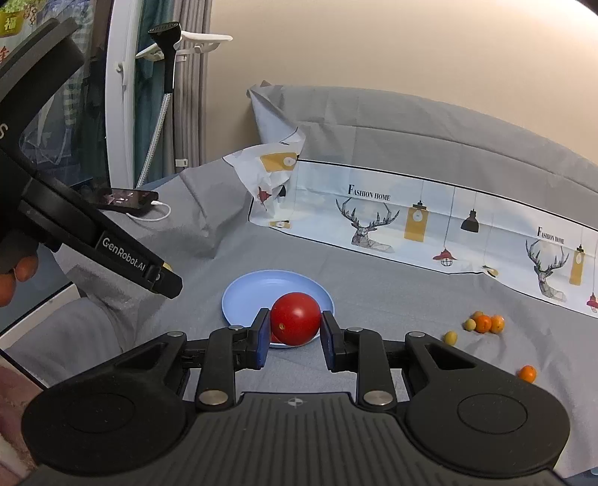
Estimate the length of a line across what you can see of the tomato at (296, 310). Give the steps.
True size ≈ 2.7 cm
Endpoints: (296, 292), (296, 346)
Apparent size = 346 − 292 = 54 px
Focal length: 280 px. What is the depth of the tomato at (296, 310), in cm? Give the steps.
Distance = focal length × true size / apparent size = 280 × 2.7 / 54 = 14.0 cm
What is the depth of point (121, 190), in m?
0.471
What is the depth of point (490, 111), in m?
0.666
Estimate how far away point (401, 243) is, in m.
0.747
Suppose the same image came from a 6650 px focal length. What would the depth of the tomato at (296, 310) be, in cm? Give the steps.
Distance = focal length × true size / apparent size = 6650 × 2.7 / 54 = 332.5 cm
